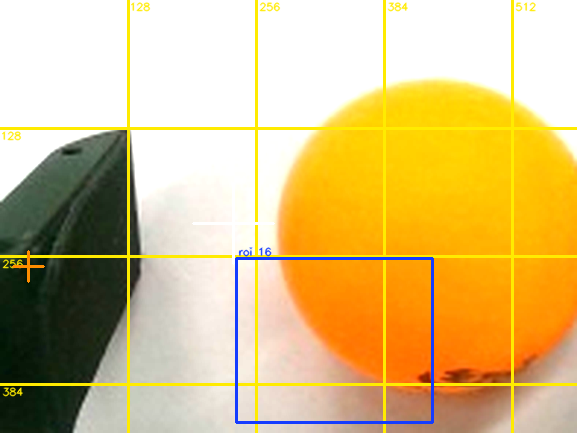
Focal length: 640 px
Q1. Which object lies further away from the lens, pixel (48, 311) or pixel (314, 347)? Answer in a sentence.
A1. Comparing how far pixel (48, 311) and pixel (314, 347) are from the camera, the farther is pixel (314, 347).

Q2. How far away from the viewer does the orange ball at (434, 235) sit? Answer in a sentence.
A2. The camera is separated from the orange ball at (434, 235) by 2.7 in.

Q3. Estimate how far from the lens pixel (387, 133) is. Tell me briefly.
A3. The range from the camera to pixel (387, 133) is 2.9 in.

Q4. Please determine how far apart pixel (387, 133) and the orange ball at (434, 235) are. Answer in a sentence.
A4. In the real scene, pixel (387, 133) and the orange ball at (434, 235) are separated by 0.5 in, point to point.

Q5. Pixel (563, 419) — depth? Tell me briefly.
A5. The distance between the lens and pixel (563, 419) is 3.7 in.

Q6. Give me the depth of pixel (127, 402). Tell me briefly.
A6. The range from the camera to pixel (127, 402) is 3.8 in.

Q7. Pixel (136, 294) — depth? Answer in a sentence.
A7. In this image, the depth of pixel (136, 294) is roughly 4.0 in.

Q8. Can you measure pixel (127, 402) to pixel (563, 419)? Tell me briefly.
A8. The distance of pixel (127, 402) from pixel (563, 419) is about 2.5 in.

